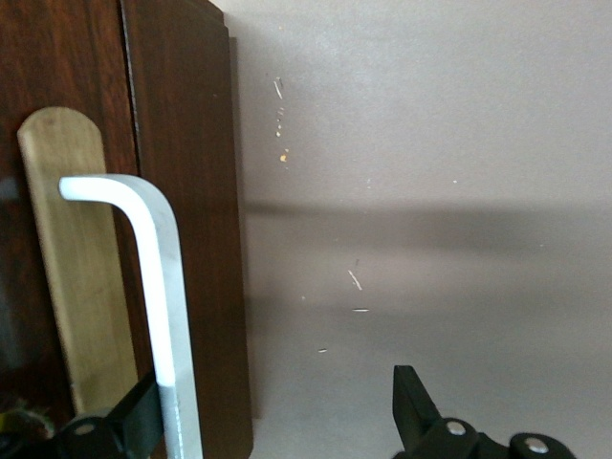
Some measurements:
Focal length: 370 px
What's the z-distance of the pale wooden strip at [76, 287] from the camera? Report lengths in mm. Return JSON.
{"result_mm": 122}

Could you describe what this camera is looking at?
A dark brown wooden panel stands on the left, with a pale, round-topped wooden strip and a curved white handle in front of it. The rest of the view is a plain greyish surface with a few scuffs and specks. Black gripper fingers poke in along the bottom edge.

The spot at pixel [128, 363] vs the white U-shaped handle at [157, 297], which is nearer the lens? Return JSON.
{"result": "white U-shaped handle at [157, 297]"}

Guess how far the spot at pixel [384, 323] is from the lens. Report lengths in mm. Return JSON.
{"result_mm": 272}

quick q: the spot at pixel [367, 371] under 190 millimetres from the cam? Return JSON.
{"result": false}

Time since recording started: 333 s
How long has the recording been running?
333 seconds

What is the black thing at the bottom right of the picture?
It is one of the gripper's black fingers, with round metal screws in it.

